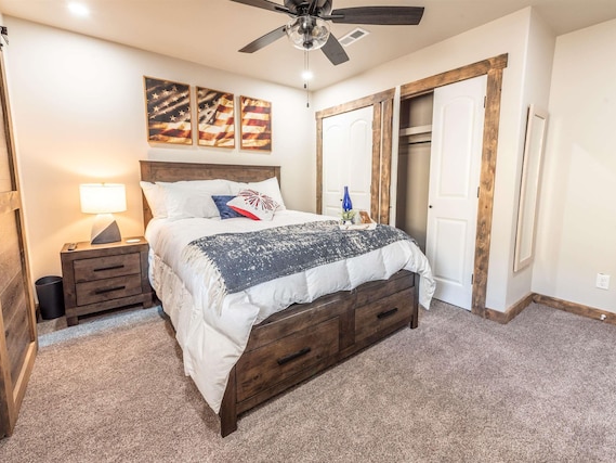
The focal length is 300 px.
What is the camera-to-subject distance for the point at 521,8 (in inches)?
89.3

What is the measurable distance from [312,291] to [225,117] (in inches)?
108

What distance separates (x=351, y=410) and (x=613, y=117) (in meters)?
3.08

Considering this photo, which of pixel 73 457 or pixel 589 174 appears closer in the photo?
pixel 73 457

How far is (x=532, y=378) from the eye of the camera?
183cm

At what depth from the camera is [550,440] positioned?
4.57 ft

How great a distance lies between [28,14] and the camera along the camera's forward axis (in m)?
2.45

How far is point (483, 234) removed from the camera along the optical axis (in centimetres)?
263

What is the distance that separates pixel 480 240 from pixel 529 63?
1454 mm

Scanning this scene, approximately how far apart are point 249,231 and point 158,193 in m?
1.30

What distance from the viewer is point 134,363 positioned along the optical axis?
202 centimetres

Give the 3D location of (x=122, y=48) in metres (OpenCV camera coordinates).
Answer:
(-1.80, -1.78, 2.97)

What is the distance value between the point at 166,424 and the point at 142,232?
222 cm

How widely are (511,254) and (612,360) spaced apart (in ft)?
3.03

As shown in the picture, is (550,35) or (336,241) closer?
(336,241)

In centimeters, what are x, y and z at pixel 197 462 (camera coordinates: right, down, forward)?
(-47, 99, 130)

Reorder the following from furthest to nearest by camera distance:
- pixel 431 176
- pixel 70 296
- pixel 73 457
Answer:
pixel 431 176 > pixel 70 296 > pixel 73 457

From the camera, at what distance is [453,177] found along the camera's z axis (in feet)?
9.36

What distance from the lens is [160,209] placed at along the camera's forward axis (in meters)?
2.88

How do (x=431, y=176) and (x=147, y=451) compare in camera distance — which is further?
(x=431, y=176)

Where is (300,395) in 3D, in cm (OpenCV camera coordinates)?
(-4, 93, 171)

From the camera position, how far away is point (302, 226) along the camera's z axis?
2.35 m

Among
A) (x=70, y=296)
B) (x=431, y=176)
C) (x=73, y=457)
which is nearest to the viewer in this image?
(x=73, y=457)
